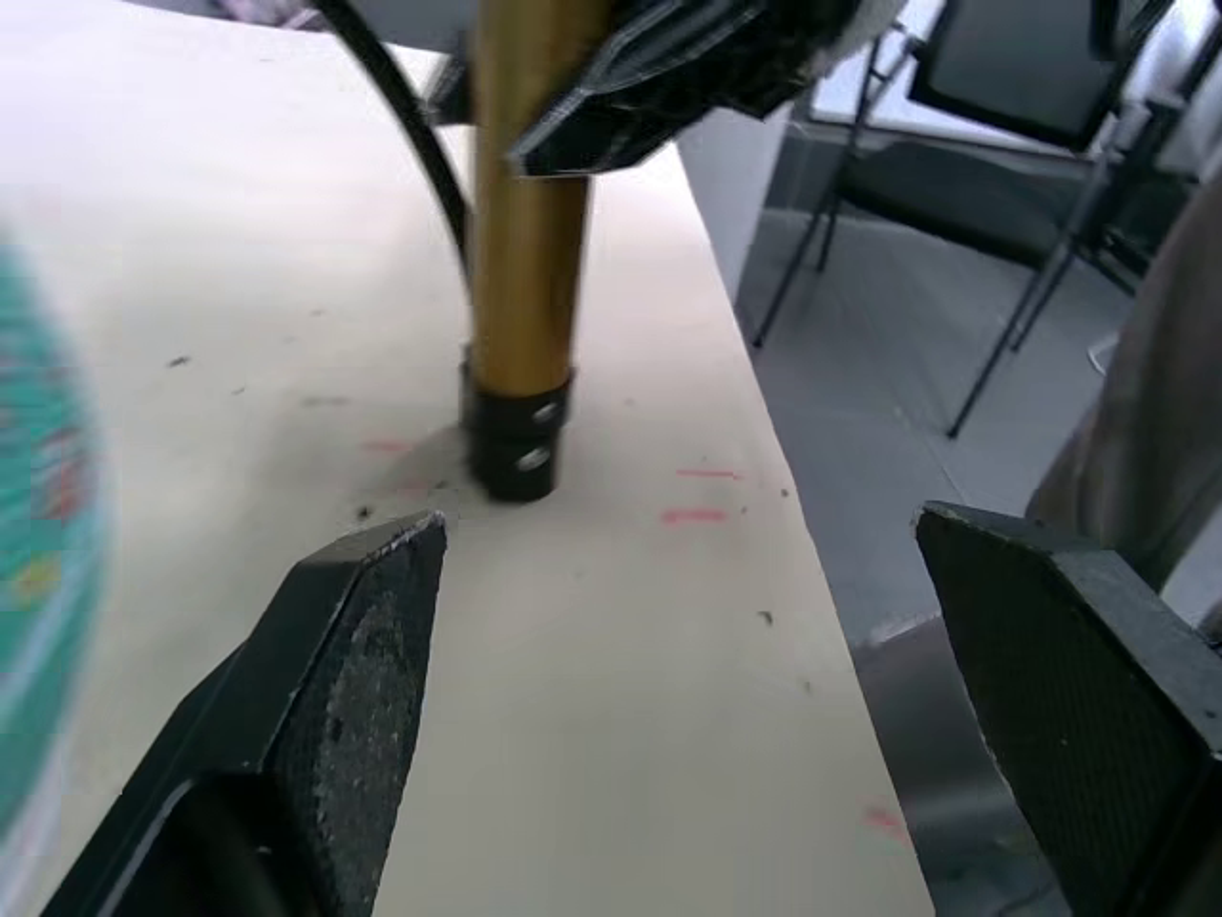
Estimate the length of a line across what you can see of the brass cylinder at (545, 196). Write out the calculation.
Physical size ≈ 2.4 cm
Opposite edges: (475, 189), (585, 201)
Size in pixels = √((585 - 475)² + (201 - 189)²) = 111 px
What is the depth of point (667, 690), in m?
0.175
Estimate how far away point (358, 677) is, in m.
0.069
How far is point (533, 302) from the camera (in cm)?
18.2
